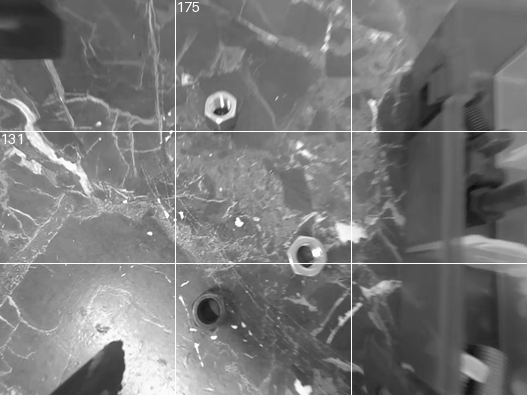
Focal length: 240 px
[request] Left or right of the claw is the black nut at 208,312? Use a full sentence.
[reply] Relative to the gripper, the black nut at 208,312 is on the left.
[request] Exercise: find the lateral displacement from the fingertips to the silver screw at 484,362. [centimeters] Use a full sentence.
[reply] To be in line with the silver screw at 484,362, the fingertips should slide 14.0 cm right.
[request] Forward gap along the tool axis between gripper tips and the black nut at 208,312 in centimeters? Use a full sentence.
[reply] The black nut at 208,312 lies ahead of the gripper tips, along the gripper axis, by 5.3 cm.
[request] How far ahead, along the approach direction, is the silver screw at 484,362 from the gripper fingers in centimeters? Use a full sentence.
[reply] In the gripper's forward direction, the gap from the tips to the silver screw at 484,362 measures 2.3 cm.
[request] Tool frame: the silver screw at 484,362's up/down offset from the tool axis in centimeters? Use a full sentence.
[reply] On the wrist cam picture, the silver screw at 484,362 is away from where the fingers aim, vertically, by 4.3 cm down.
